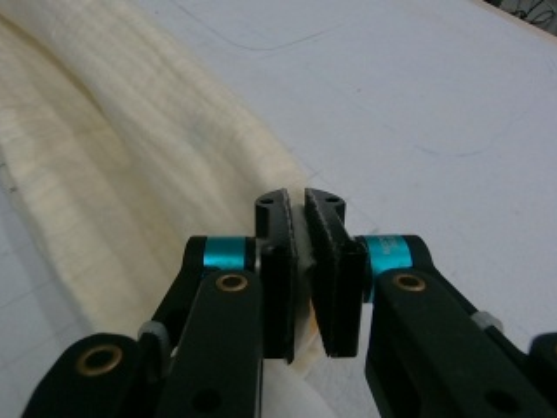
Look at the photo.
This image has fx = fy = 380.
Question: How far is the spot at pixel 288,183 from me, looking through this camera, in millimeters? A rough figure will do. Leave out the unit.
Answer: 110

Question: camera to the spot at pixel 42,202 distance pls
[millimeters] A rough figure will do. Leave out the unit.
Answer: 148

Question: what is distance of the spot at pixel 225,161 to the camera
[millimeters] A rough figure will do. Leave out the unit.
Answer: 111

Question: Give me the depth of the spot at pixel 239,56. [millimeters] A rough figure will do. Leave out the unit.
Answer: 237

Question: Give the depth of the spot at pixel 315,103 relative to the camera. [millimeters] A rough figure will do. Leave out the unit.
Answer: 220

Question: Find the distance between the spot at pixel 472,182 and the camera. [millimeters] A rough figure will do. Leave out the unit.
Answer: 200

